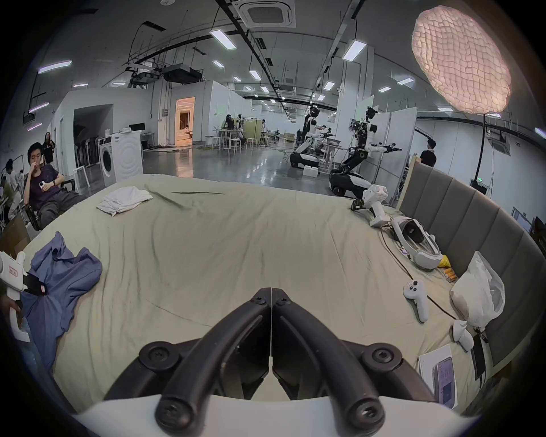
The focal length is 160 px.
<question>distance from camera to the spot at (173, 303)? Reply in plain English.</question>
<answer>The distance from the camera to the spot at (173, 303) is 24.6 centimeters.</answer>
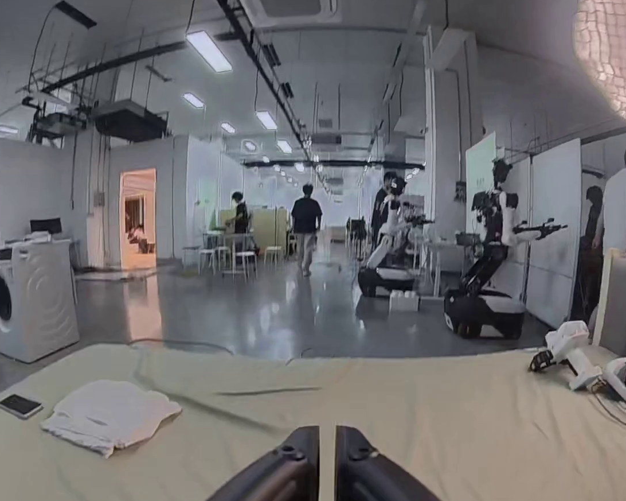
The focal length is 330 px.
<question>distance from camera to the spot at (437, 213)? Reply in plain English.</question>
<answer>The distance from the camera to the spot at (437, 213) is 547.8 centimeters.</answer>
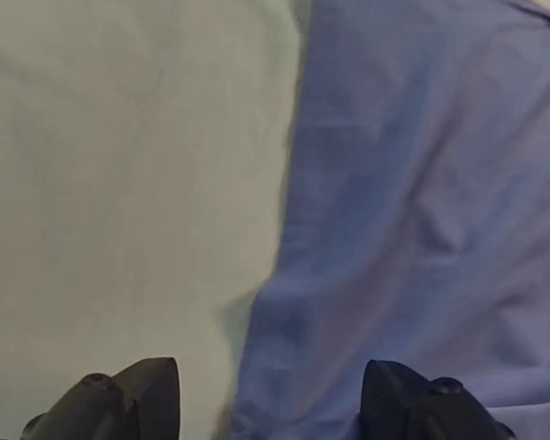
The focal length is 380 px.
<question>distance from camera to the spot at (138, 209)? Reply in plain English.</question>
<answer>The distance from the camera to the spot at (138, 209) is 16.8 centimeters.</answer>
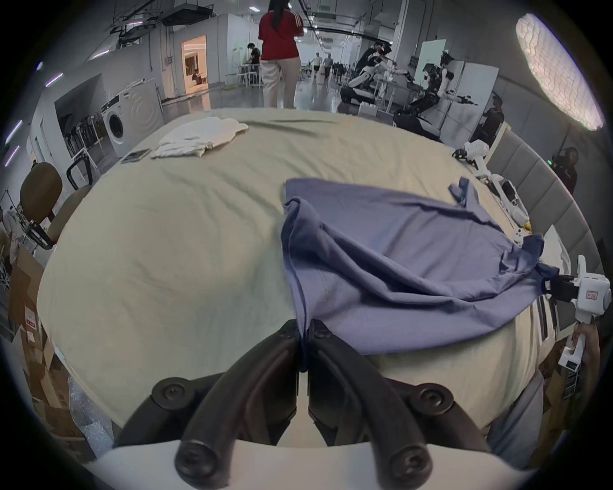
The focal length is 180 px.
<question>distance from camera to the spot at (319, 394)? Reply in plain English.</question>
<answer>The distance from the camera to the spot at (319, 394) is 7.4 centimeters.</answer>
